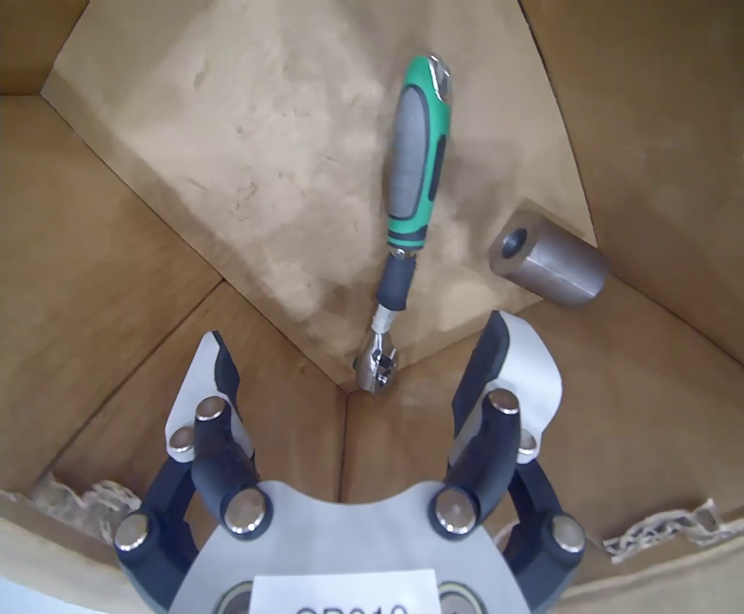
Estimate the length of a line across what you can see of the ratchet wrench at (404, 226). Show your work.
True size ≈ 19.9 cm
Opposite edges: (378, 388), (433, 55)
Apparent size = √((433 - 378)² + (388 - 55)²) = 338 px
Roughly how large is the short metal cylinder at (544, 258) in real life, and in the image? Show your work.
True size ≈ 6.5 cm
Opposite edges: (500, 233), (600, 291)
Apparent size = √((600 - 500)² + (291 - 233)²) = 116 px
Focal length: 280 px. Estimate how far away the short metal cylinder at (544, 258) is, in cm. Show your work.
Distance = focal length · true size / apparent size = 280 · 6.5 / 116 = 15.7 cm
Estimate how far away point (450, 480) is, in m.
0.065
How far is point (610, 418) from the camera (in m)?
0.127
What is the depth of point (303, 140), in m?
0.150
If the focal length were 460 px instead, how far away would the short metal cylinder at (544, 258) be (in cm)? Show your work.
Distance = focal length · true size / apparent size = 460 · 6.5 / 116 = 25.8 cm
